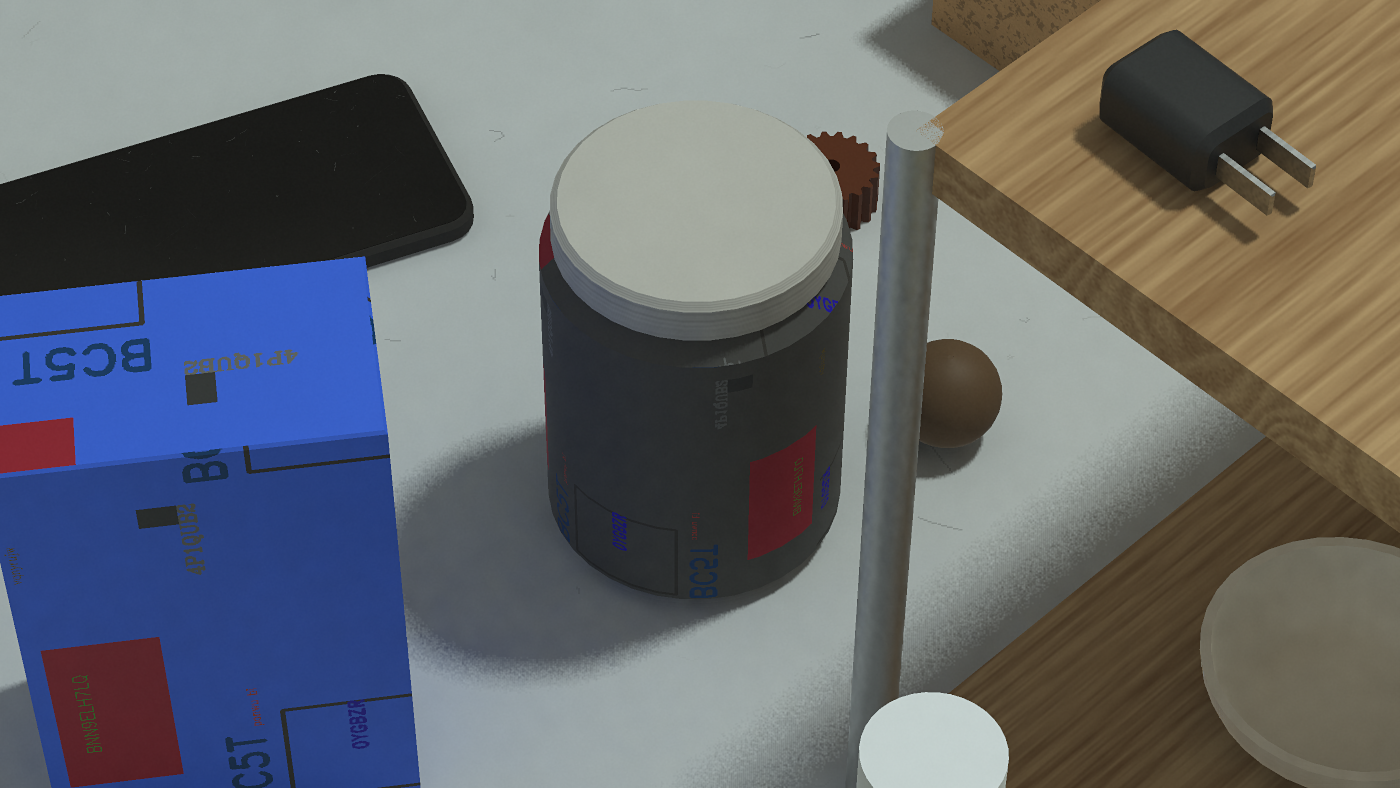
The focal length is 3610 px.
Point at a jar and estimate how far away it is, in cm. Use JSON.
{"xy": [695, 348], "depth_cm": 95.6}
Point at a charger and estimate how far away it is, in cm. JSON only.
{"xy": [1196, 118], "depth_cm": 78.1}
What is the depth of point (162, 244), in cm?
111.8
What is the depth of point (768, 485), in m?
1.001
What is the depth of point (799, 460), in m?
1.003
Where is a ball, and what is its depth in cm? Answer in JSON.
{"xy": [958, 394], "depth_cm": 105.4}
